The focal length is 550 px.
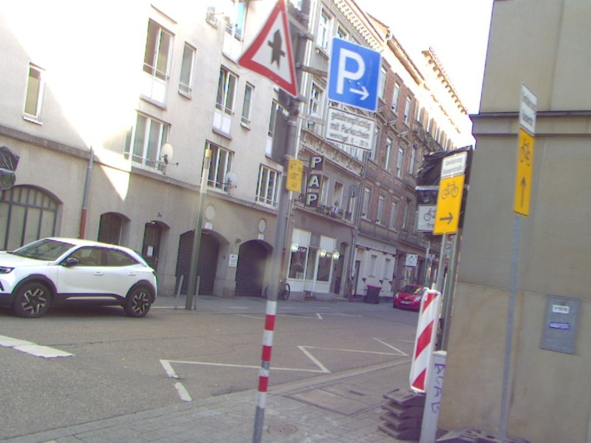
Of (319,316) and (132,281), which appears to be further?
(319,316)

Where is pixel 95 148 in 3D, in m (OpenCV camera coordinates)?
(-5.37, -1.86, 15.53)

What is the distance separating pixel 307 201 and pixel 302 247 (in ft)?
8.36

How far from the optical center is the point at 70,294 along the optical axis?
440 inches

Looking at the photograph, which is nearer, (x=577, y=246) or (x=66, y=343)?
(x=577, y=246)

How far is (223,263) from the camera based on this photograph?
2111 cm

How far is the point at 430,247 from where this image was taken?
1740 inches

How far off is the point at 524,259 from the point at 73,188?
1313cm

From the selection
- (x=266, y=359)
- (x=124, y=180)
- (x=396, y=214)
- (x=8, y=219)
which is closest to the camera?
(x=266, y=359)

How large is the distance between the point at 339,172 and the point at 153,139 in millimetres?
12642

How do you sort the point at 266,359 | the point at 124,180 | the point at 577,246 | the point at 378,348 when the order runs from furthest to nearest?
the point at 124,180
the point at 378,348
the point at 266,359
the point at 577,246

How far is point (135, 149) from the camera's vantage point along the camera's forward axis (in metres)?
17.3

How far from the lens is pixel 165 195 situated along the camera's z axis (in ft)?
58.7

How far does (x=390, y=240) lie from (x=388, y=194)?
2841 millimetres

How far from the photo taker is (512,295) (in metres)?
4.49

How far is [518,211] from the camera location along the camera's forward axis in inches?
173

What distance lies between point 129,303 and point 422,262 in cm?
3402

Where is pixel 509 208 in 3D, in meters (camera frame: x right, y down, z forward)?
(1.85, -0.11, 4.63)

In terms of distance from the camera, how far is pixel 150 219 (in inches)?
686

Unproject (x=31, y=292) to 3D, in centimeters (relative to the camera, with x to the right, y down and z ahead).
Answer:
(-492, 130, 1057)

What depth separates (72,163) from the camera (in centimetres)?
1499

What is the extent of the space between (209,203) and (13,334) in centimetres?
1179

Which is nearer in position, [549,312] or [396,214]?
[549,312]
